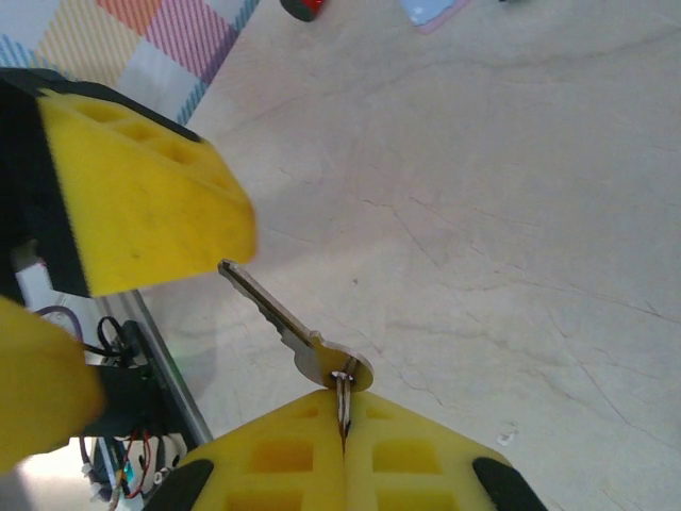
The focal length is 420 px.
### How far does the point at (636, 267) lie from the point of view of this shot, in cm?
About 20.0 cm.

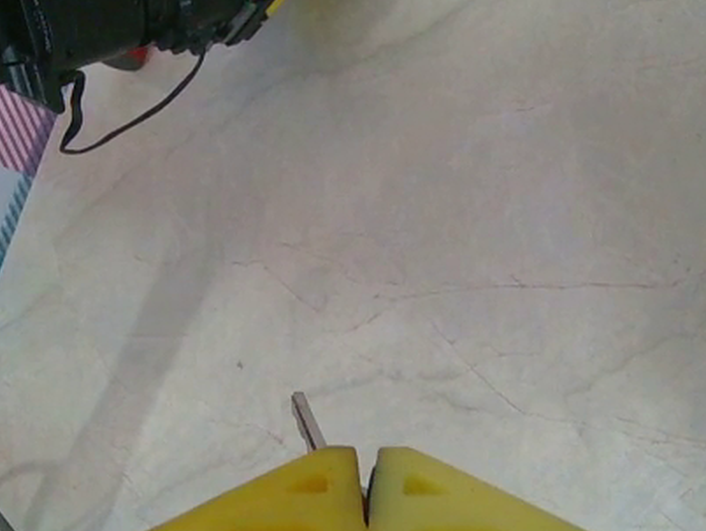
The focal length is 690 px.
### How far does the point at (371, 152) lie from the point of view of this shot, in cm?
About 36.1 cm.

